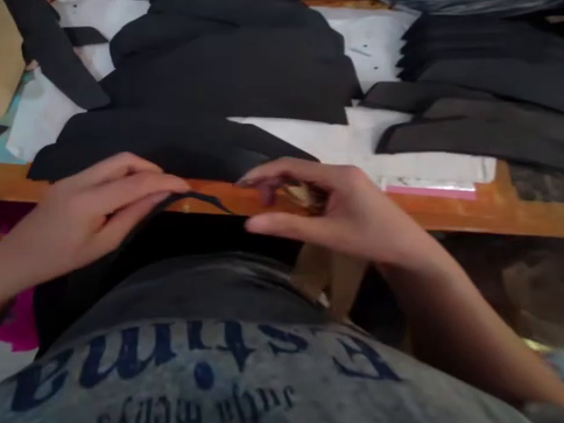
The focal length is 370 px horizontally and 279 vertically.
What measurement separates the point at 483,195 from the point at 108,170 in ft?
1.259

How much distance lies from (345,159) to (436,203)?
0.109 metres

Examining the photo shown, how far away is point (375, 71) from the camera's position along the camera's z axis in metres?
0.411

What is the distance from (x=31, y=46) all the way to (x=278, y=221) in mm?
355

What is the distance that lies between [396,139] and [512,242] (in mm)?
925

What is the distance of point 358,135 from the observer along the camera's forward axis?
1.319ft

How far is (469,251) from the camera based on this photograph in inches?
46.29

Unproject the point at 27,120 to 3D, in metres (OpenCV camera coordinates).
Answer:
(-0.256, -0.113, 0.318)

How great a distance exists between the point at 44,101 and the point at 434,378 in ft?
1.358

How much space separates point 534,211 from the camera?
457 mm

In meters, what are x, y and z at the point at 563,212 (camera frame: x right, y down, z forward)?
(0.291, -0.009, 0.464)

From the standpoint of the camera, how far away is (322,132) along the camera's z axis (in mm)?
393

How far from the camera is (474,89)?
414 mm

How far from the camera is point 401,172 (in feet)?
1.357

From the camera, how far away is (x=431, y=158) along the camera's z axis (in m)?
0.421

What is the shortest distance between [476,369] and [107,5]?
0.542 meters

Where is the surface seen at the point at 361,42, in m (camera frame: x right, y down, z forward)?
(0.099, -0.262, 0.405)

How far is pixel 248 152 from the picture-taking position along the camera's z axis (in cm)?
36.7
